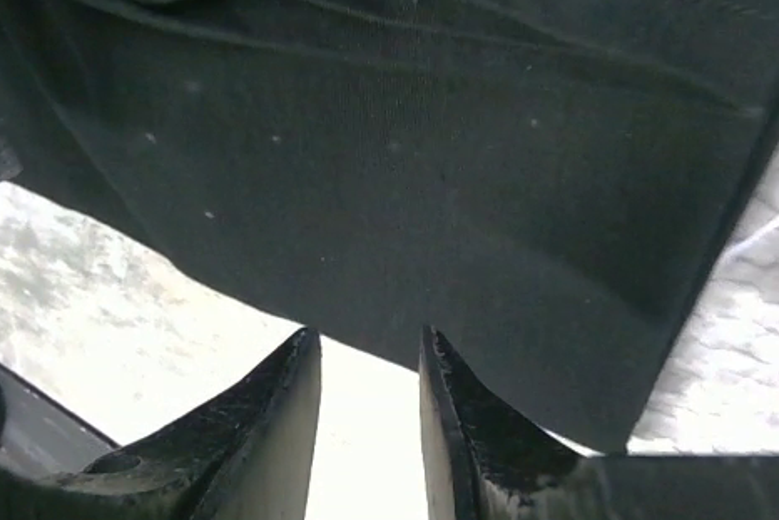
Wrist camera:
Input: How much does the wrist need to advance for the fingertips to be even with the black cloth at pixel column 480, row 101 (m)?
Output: 0.061 m
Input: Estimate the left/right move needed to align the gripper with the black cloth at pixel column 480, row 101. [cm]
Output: right 2.8 cm
